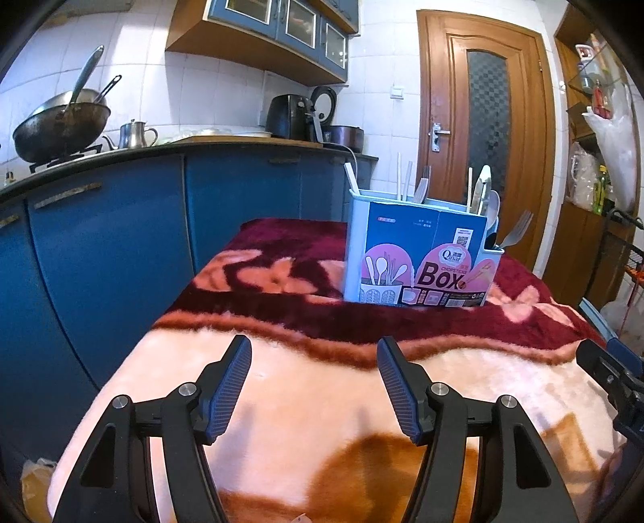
- dist the spot at pixel 185,386 to the spot at pixel 515,296? In centimeters, please. Leave out the unit.
= 42.5
- which of the spot at pixel 393,368 and the spot at pixel 515,296 does the camera see from farther away
= spot at pixel 515,296
- Estimate how far from the lens the spot at pixel 145,100 is. In centimeters, please. Leave out the unit.
= 62.4
- Can you tell if the spot at pixel 185,386 is more than 9.7 cm away from the camera?
= no
- What's the depth of the spot at pixel 116,269 in this frame? In centimeters, please. Leave out the unit.
= 39.4
- Is the spot at pixel 157,129 more remote from the camera than the spot at pixel 462,332?
= yes
- Measure how far the spot at pixel 462,332 and the spot at pixel 157,129 are from each other. In centimeters, please. Leave out the unit.
= 115.7
